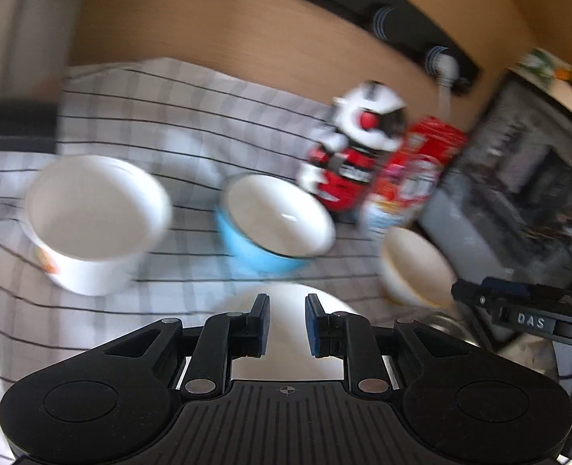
Between the surface at (340, 385) and the surface at (214, 122), how much farther out is the latter (inches)? Just the number.
Answer: 13.0
please estimate depth for the surface at (483, 356)
Give it in inches. Just the number.
Answer: 2.5
Could you estimate how far the surface at (368, 264) is from the camera (inches)? Just the number.
Answer: 18.4
Give me the depth of the surface at (47, 190). Give it in inches. Just the number.
Answer: 8.4
Estimate depth: the surface at (78, 413). Give it in inches. Just the number.
Answer: 1.6
Work out how far the surface at (101, 92) is from the camera's viewpoint. Give it in inches. Just the number.
Answer: 11.4
